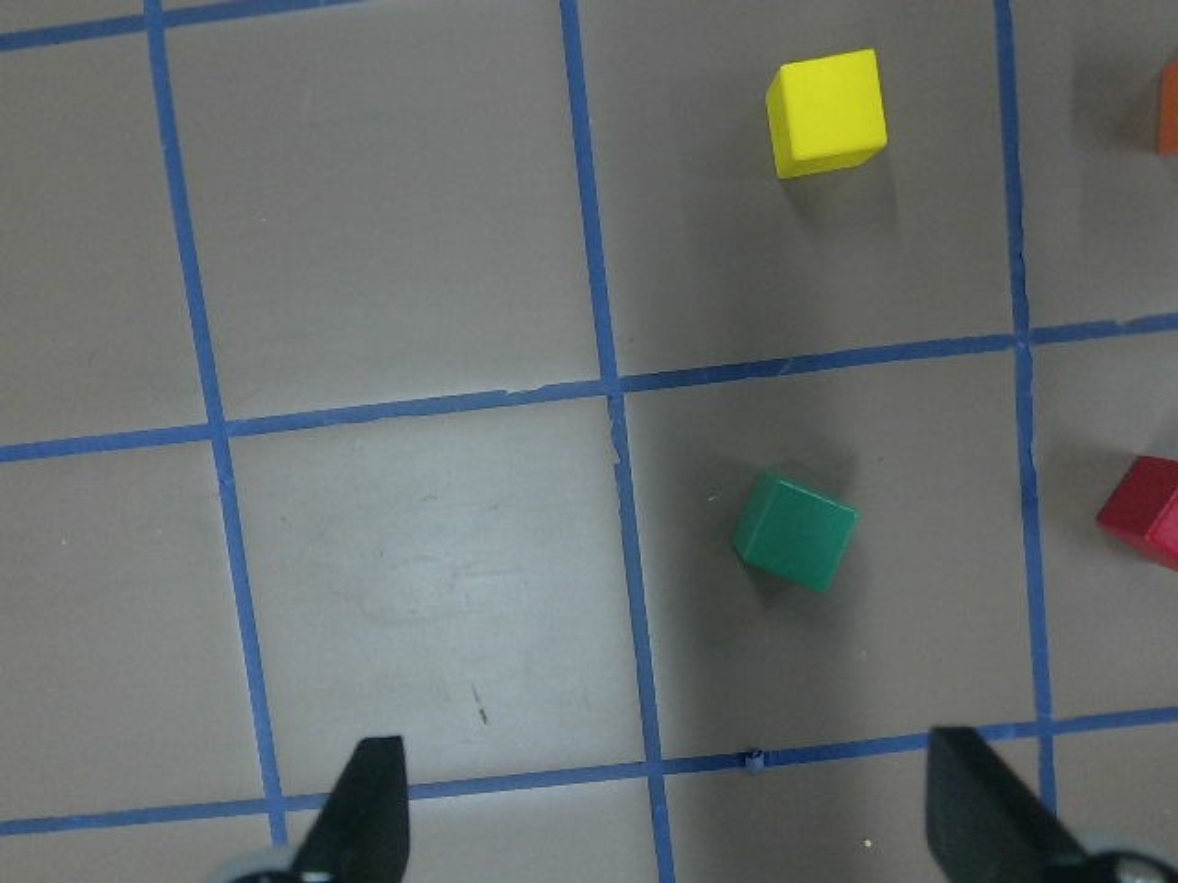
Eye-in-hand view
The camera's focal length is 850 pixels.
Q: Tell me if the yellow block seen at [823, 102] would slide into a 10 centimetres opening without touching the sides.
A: Yes.
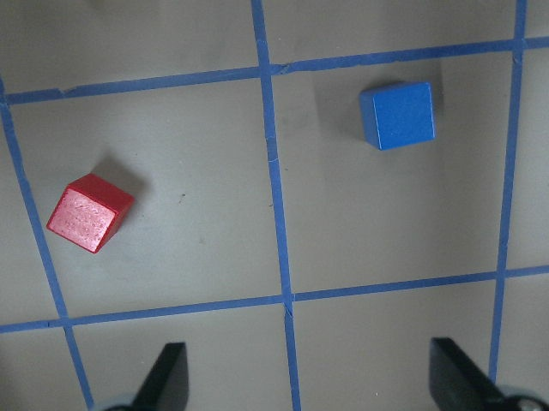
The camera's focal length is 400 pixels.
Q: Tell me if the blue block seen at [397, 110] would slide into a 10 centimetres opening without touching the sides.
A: Yes.
